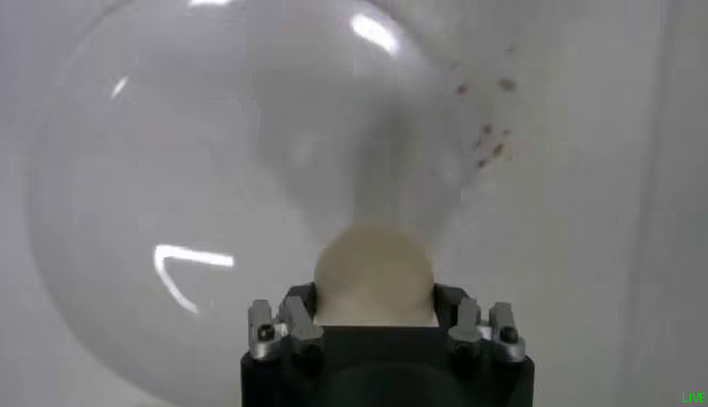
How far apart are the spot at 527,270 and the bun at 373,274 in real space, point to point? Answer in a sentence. From the spot at 527,270 to the bun at 373,274 it is 18.1 cm.
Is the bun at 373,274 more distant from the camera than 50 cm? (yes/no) No
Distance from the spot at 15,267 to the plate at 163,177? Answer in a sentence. The distance separating the plate at 163,177 and the spot at 15,267 is roughly 12.3 cm.
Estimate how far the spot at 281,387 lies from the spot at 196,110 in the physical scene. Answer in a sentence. The real-world distance between the spot at 196,110 and the spot at 281,387 is approximately 21.9 cm.
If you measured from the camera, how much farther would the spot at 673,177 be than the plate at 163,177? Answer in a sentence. In this image, the spot at 673,177 is behind the plate at 163,177 by roughly 5.5 cm.
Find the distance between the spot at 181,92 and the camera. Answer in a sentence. Relative to the camera, the spot at 181,92 sits at a depth of 27.2 cm.
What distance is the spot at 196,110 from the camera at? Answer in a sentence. Along the camera's viewing axis, the spot at 196,110 is 27.6 cm out.
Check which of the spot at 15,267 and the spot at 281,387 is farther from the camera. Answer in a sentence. Of the two, the spot at 15,267 and the spot at 281,387, the farther is the spot at 15,267.
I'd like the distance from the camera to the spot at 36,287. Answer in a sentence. The distance between the lens and the spot at 36,287 is 27.1 cm.
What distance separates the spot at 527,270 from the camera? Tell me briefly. The depth of the spot at 527,270 is 32.9 cm.
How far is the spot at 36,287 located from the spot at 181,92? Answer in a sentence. The spot at 181,92 lies at a distance from the spot at 36,287 of about 17.9 cm.
